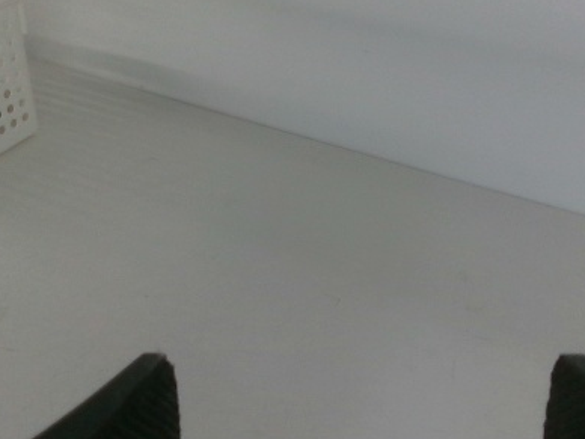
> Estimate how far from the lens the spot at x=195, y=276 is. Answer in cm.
54.1cm.
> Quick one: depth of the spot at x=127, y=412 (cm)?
9.4cm.
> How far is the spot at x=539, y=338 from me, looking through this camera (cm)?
48.2cm.
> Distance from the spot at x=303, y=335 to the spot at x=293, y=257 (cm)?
8.8cm.
